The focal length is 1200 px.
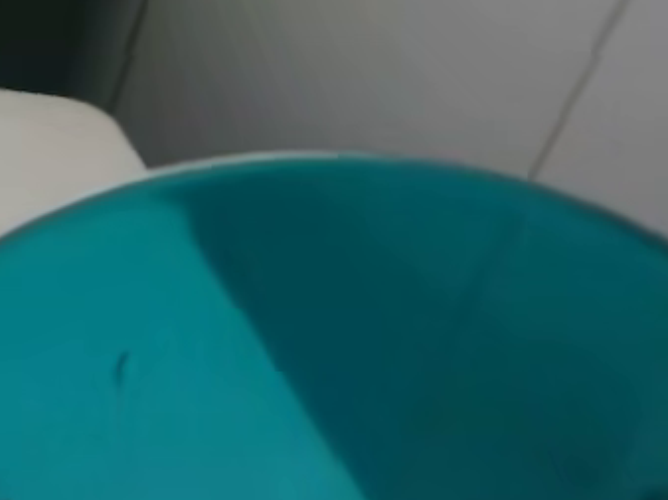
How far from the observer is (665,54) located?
1.549 feet

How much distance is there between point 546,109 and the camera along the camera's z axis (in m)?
0.518

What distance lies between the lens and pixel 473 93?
0.547m

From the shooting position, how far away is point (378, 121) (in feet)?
1.954

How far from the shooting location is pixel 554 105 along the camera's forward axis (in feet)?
1.686

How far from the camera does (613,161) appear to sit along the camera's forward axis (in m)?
0.497

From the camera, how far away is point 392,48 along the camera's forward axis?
58.1 centimetres

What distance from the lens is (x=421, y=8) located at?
0.563 m

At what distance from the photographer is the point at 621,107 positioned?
49.1 cm
